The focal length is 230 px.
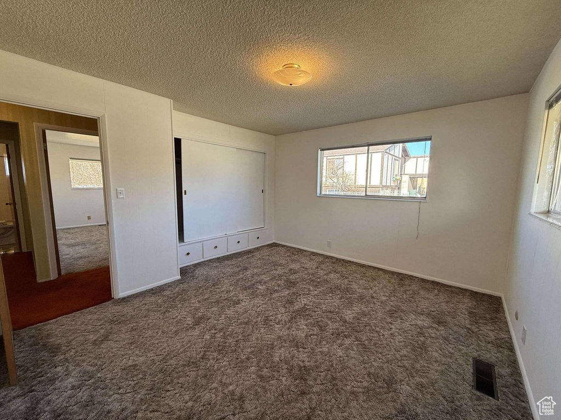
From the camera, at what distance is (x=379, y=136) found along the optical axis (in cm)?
370

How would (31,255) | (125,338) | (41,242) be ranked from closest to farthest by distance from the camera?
1. (125,338)
2. (41,242)
3. (31,255)

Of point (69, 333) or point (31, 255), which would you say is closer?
point (69, 333)

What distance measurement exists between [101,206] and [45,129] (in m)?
4.92

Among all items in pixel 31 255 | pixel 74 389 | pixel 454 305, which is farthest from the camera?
pixel 31 255

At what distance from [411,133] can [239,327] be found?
138 inches

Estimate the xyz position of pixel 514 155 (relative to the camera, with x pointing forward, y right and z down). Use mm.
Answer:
(2676, 2773, -645)

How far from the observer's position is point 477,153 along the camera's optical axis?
2893mm

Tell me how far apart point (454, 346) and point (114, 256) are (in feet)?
11.7

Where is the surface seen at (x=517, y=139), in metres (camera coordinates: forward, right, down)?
(2.65, 2.77, -0.83)

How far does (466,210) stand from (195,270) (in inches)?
157

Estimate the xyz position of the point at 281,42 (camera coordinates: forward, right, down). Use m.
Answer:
(1.75, 0.01, -1.30)

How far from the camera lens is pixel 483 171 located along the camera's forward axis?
9.41 ft

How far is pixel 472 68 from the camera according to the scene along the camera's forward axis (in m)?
2.05

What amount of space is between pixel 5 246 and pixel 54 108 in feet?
14.9

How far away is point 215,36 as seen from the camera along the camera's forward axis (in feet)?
5.52

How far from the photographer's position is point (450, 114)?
3.05 m

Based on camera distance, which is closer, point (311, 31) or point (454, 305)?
point (311, 31)

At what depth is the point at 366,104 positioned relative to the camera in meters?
3.06

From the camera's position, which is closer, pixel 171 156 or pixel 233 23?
pixel 233 23

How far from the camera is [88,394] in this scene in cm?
147

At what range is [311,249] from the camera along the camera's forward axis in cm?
474

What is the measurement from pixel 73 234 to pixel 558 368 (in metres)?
8.36
